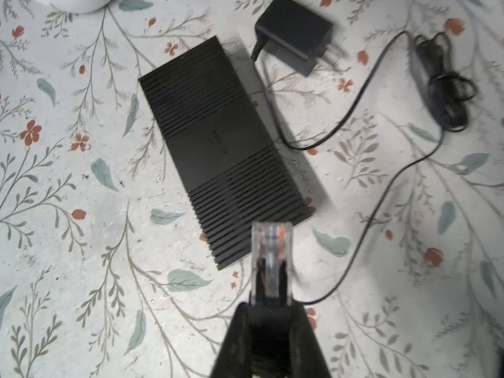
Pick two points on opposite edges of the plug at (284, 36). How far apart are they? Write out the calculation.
Actual size ~ 5.3 cm
Opposite edges: (257, 21), (320, 57)
Size in the image = sqrt((320 - 257)**2 + (57 - 21)**2) = 73 px
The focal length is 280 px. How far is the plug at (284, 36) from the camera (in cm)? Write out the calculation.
Distance = focal length * actual size / size in the image = 280 * 5.3 / 73 = 20.3 cm
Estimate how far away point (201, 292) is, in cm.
19.1
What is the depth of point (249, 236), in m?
0.170
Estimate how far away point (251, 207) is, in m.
0.175
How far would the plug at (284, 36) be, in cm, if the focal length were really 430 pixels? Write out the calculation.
Distance = focal length * actual size / size in the image = 430 * 5.3 / 73 = 31.2 cm
